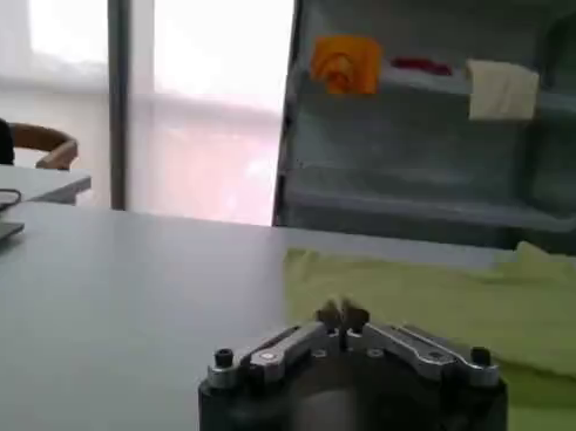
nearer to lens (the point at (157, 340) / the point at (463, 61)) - the point at (157, 340)
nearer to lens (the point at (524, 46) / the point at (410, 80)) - the point at (410, 80)
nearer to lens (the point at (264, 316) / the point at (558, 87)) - the point at (264, 316)
